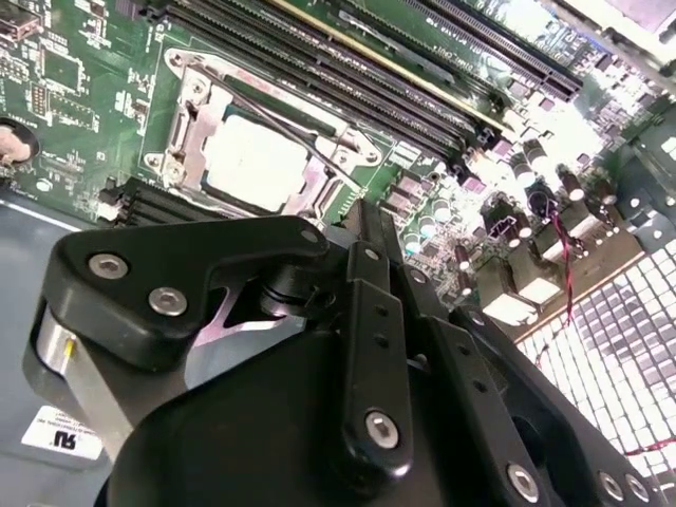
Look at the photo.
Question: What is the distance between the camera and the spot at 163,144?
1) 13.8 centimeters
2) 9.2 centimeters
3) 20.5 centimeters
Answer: 3

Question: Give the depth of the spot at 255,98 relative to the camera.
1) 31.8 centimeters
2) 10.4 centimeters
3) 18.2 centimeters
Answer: 3

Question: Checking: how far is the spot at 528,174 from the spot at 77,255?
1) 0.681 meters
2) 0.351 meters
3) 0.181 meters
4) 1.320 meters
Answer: 3

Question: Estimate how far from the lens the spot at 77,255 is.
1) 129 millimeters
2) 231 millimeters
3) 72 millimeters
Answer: 3

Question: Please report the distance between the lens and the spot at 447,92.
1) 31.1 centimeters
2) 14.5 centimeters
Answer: 2

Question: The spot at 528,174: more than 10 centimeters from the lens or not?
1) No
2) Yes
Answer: 2

